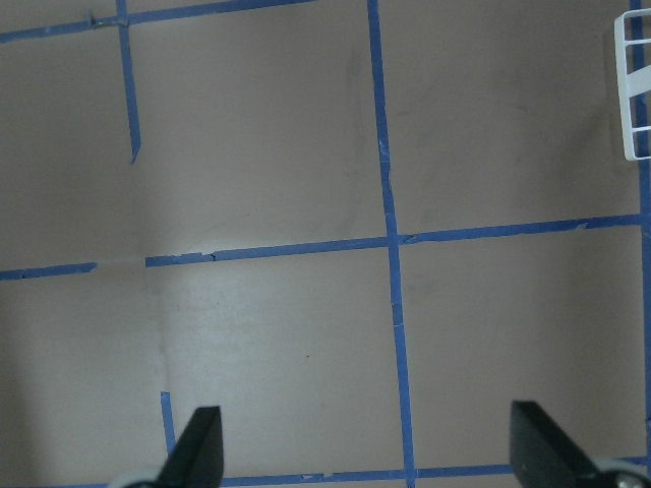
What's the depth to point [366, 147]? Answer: Looks like 45.9cm.
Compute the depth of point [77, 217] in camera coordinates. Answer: I'd estimate 48.5cm.
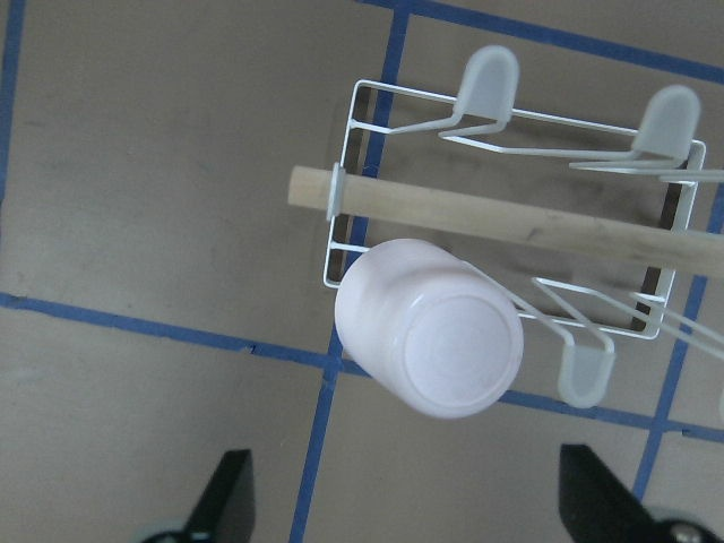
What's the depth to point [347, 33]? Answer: Looks like 33.4cm.
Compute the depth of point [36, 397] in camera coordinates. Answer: I'd estimate 37.0cm.
